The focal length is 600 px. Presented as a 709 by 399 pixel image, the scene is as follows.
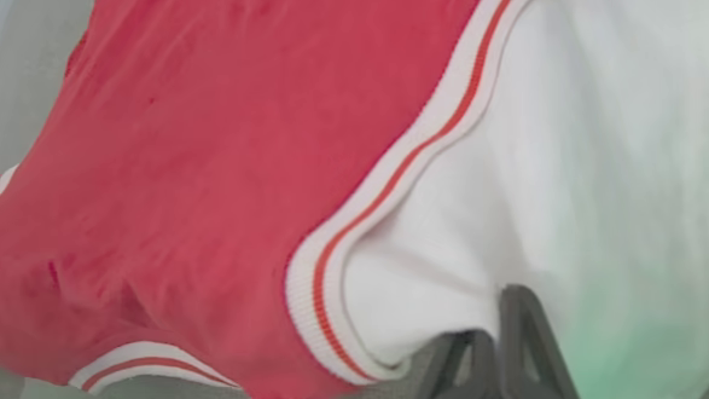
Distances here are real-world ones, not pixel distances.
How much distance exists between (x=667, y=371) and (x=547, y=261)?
0.04 m

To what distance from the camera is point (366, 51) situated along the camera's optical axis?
8.86 inches

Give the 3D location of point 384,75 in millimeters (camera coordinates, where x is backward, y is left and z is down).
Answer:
(-212, -11, -43)

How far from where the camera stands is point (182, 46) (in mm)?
332

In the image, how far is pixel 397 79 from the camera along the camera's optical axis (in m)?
0.20

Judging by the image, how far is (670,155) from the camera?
5.38 inches

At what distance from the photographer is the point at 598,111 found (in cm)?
14.2

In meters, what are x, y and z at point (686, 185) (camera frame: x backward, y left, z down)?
(-0.135, -0.081, -0.003)

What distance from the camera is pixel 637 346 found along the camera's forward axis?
12.8 cm

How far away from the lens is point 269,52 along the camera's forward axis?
10.82 inches

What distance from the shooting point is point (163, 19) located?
1.186 ft

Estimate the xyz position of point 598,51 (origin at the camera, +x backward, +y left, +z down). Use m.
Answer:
(-0.149, -0.064, -0.039)

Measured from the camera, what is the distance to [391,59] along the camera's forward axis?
21.3 centimetres
